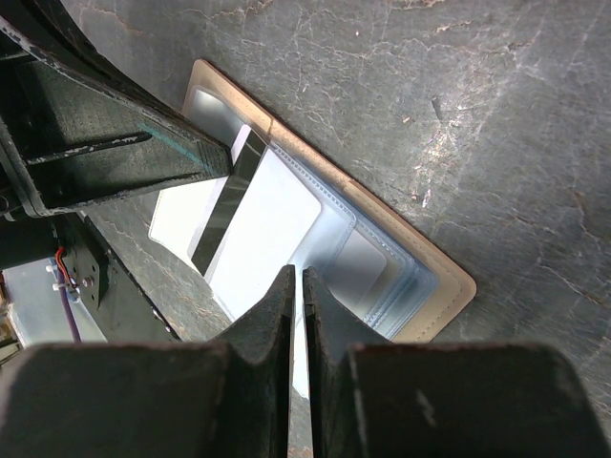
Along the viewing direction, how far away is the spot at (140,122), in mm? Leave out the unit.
157
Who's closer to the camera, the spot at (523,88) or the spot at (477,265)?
spot at (523,88)
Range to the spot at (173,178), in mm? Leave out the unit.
168
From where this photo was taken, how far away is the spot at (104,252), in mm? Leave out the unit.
331
